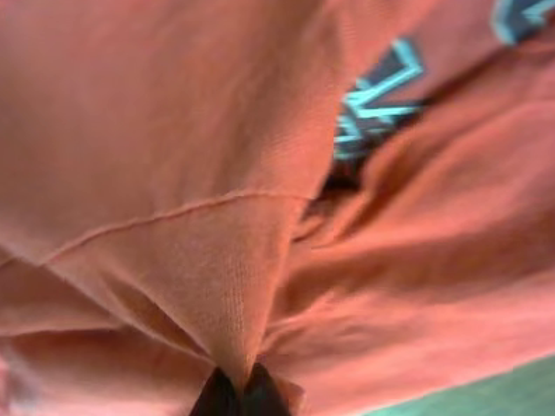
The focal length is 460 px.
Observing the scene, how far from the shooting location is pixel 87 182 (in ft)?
0.532

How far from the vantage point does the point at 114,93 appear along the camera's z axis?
0.153 metres

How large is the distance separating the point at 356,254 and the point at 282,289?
31mm

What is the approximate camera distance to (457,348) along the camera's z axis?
0.171 metres

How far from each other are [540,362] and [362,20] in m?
0.145

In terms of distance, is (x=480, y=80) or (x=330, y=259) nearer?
(x=480, y=80)

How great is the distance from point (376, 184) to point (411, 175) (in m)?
0.011

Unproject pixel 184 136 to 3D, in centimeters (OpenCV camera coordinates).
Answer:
(-3.1, -2.4, 15.2)

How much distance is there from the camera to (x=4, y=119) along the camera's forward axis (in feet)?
0.526

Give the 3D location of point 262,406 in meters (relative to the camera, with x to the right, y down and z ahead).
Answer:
(-0.002, 0.032, 0.072)

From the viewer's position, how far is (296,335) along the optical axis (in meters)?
0.178

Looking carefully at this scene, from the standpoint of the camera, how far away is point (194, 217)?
154mm

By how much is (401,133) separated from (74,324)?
0.468ft

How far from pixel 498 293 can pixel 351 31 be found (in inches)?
3.87

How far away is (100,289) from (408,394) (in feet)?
0.421

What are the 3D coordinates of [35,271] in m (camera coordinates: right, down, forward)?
(-0.097, 0.025, 0.175)

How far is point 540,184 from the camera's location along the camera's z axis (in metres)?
0.153

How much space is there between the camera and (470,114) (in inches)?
5.82

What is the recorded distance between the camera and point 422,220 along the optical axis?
15.7 cm

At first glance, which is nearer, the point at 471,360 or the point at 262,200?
the point at 262,200
